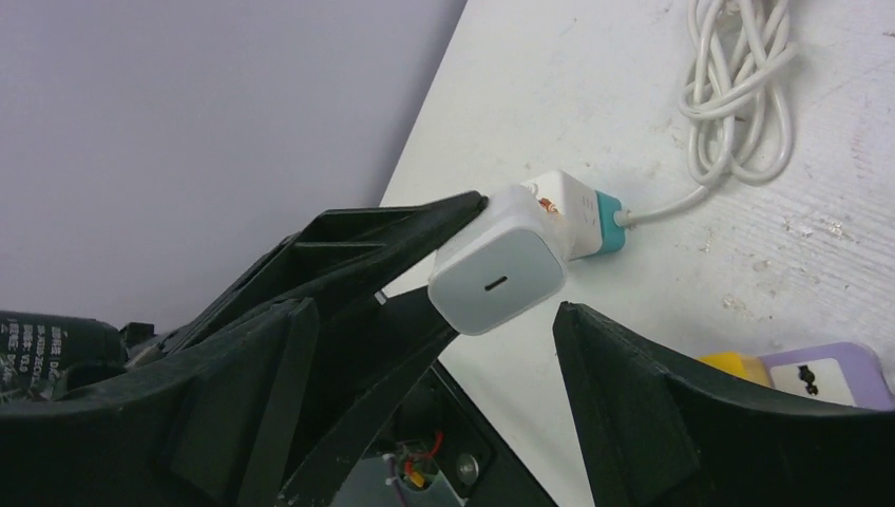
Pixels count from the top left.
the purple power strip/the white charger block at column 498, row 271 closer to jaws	the white charger block
